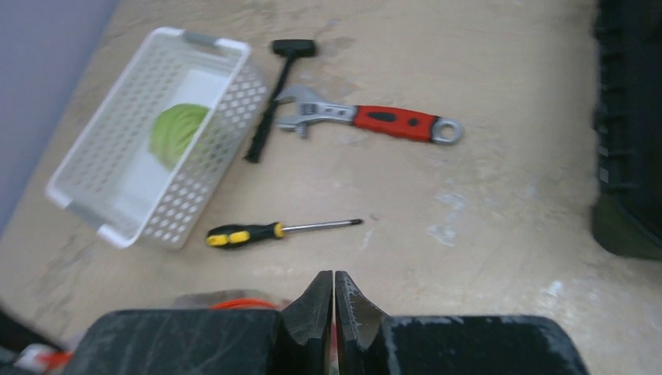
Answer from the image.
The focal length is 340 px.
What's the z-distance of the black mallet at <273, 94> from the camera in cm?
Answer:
Approx. 49.3 cm
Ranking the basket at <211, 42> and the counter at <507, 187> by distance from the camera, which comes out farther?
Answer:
The basket
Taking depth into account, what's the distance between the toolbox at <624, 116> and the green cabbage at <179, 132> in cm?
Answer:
Approx. 44.6 cm
